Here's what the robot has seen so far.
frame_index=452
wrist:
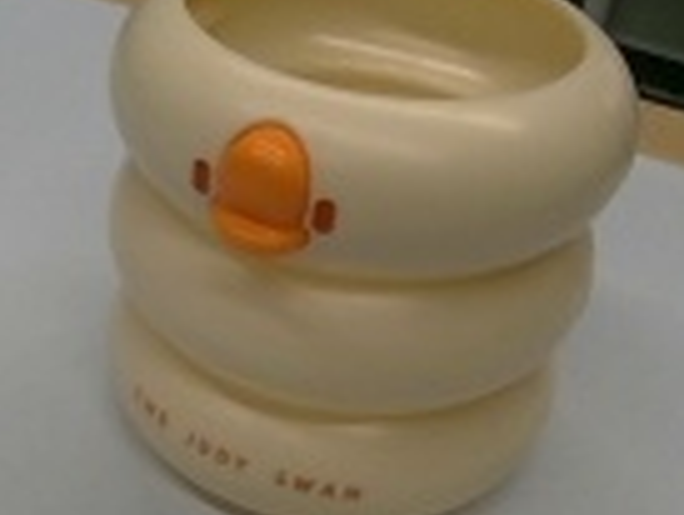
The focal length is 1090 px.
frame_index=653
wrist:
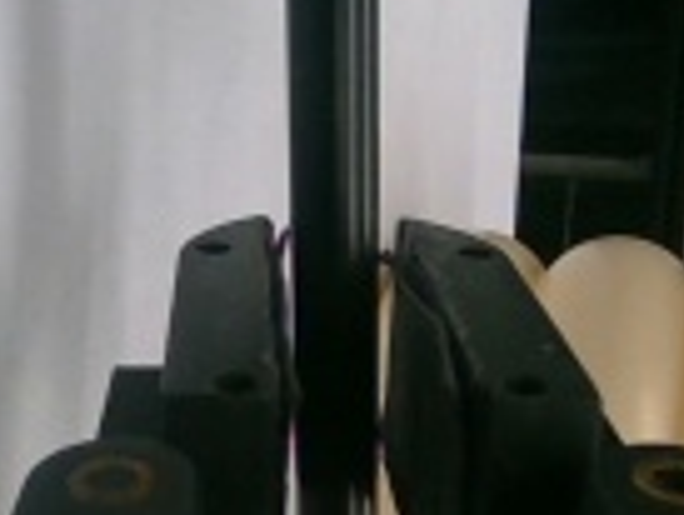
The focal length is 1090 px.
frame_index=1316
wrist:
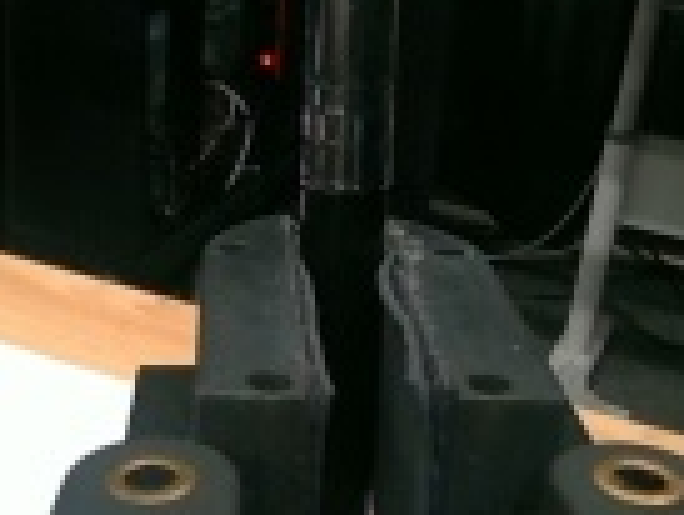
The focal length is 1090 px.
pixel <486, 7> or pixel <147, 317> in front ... pixel <147, 317>
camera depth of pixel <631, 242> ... 206.3cm
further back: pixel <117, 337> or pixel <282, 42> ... pixel <282, 42>
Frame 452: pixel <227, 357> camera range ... 20.2cm
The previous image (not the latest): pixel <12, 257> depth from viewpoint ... 11.1cm
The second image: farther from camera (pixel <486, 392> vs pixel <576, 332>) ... pixel <576, 332>
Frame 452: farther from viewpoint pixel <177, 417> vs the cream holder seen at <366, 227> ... pixel <177, 417>
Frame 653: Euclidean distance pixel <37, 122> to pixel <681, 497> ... 7.4cm
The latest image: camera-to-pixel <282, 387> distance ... 8.2cm
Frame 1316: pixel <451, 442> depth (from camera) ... 8.0cm
